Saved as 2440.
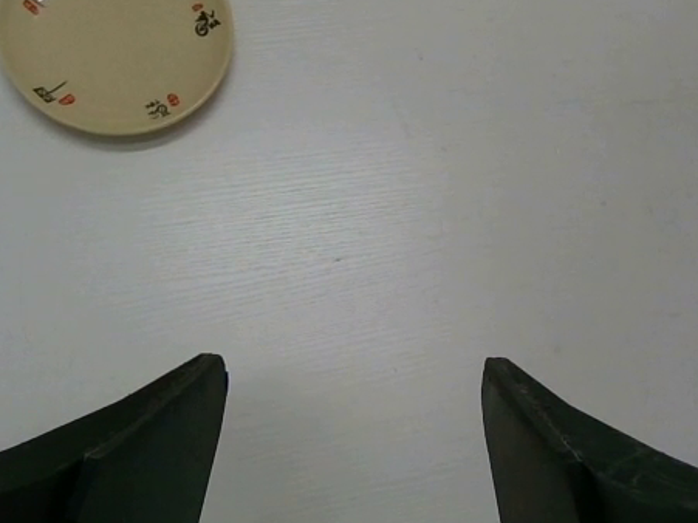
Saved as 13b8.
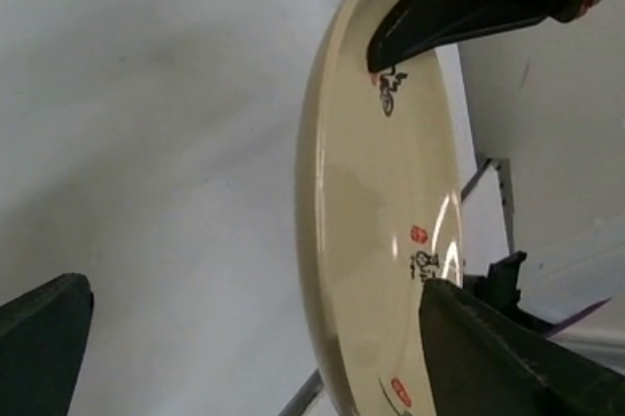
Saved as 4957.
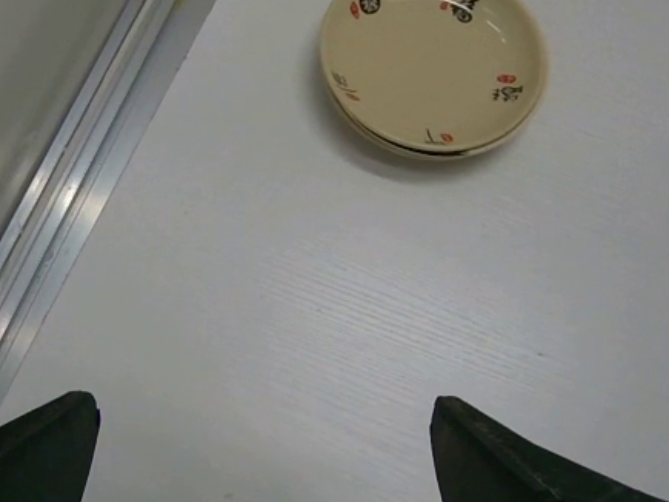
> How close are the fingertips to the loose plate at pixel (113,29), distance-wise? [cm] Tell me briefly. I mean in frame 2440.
Close to 37.1 cm.
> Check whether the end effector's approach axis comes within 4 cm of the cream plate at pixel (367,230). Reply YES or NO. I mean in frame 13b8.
NO.
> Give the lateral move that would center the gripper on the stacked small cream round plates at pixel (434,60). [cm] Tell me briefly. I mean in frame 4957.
Should be 11.1 cm right.
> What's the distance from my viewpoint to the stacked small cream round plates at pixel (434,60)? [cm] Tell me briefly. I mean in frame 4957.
Somewhere near 42.8 cm.
